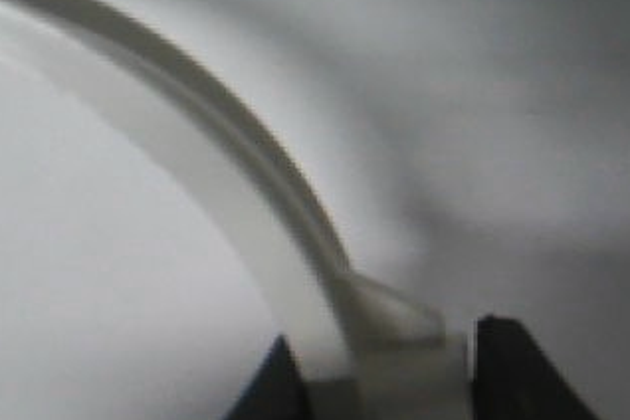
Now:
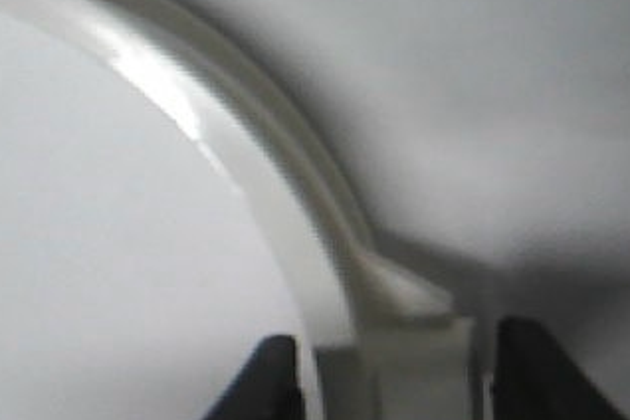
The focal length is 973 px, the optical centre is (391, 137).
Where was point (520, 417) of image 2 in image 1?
on the gripper
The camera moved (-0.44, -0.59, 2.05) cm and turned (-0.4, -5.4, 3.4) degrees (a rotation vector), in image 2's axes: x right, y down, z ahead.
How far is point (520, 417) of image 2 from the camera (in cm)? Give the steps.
Match in image 1: it moves with the camera, so can't triangulate
Depth ≈ 9.8 cm
